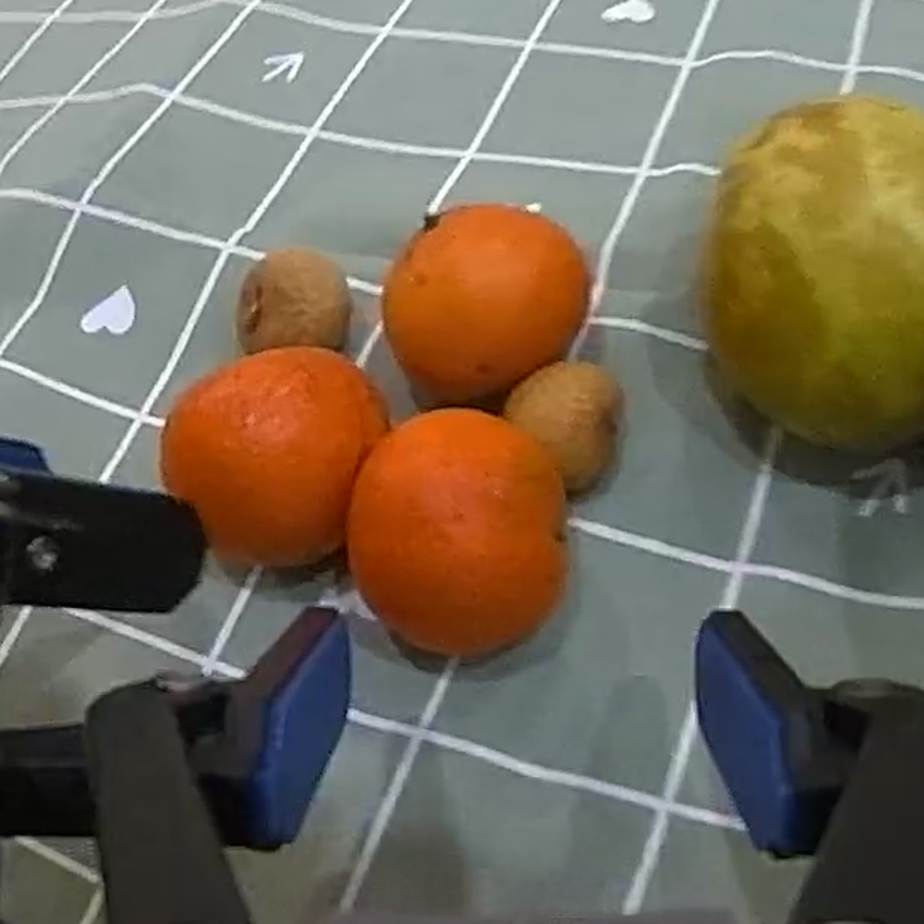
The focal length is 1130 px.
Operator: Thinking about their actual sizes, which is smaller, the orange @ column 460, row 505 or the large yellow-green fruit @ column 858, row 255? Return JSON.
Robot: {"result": "orange"}
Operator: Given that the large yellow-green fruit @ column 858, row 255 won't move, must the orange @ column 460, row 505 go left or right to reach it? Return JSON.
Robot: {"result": "right"}
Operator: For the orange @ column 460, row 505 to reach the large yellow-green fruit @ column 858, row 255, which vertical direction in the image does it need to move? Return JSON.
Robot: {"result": "up"}
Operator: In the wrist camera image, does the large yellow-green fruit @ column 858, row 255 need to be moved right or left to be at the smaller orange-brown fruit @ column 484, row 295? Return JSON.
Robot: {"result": "left"}
